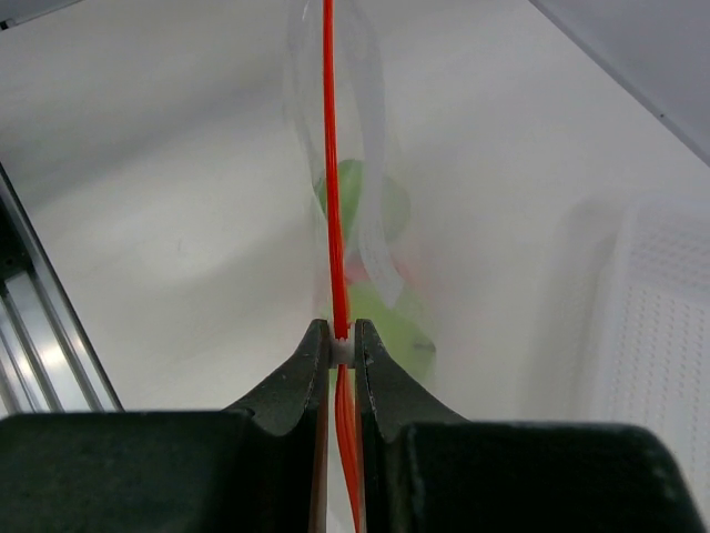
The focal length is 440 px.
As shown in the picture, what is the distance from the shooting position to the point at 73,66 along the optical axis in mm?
537

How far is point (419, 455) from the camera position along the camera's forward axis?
32mm

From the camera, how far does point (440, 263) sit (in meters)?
0.469

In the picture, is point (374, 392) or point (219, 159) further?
point (219, 159)

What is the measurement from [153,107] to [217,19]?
0.161 metres

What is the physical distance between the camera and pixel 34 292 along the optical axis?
1.424ft

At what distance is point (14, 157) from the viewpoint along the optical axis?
488 mm

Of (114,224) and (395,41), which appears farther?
(395,41)

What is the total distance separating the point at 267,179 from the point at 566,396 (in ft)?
1.276

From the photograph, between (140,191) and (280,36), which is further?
(280,36)

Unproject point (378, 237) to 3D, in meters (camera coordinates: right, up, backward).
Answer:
(0.026, 0.036, -0.471)

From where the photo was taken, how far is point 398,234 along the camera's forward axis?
1.567 ft

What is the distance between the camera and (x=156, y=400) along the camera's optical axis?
405 mm

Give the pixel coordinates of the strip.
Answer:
(330, 167)

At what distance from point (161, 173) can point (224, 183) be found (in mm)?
73

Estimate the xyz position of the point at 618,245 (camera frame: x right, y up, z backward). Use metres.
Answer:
(0.230, 0.021, -0.376)

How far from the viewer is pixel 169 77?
53.8 centimetres

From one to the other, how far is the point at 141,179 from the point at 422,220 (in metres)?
0.319
